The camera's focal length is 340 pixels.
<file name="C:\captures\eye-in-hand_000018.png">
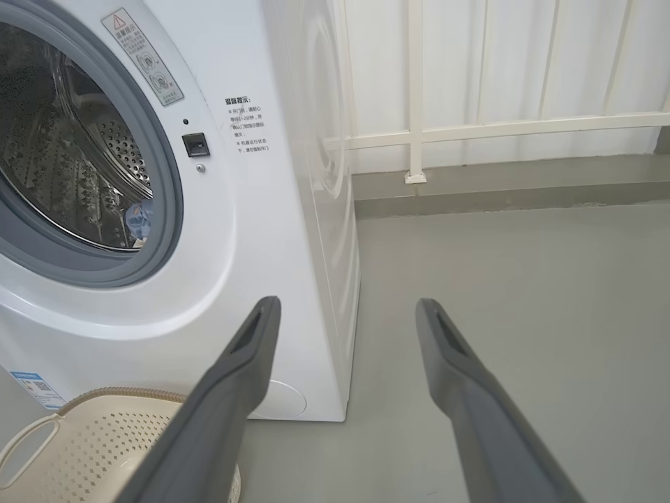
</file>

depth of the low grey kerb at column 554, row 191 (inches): 38
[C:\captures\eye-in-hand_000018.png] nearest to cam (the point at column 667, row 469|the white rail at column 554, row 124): point at column 667, row 469
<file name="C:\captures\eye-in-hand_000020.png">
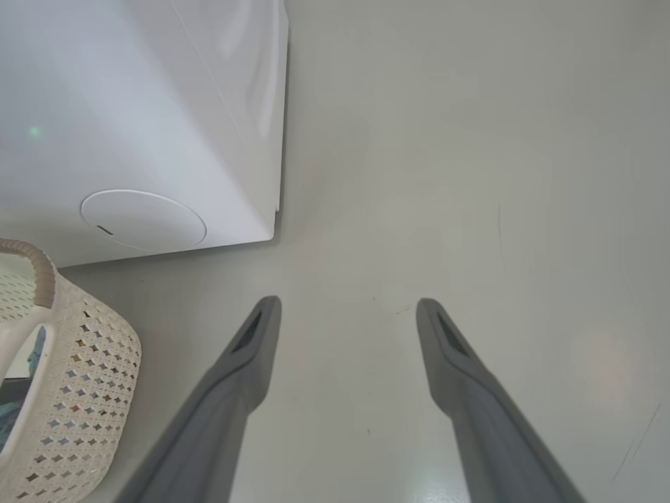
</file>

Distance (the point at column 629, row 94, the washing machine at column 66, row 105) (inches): 21
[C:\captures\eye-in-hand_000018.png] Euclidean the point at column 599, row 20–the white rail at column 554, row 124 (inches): 11
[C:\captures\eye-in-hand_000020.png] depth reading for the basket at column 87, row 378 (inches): 10
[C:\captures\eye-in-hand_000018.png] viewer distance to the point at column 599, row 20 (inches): 33
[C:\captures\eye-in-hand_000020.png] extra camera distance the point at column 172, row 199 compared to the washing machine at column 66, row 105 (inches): 4
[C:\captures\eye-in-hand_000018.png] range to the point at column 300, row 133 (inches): 13
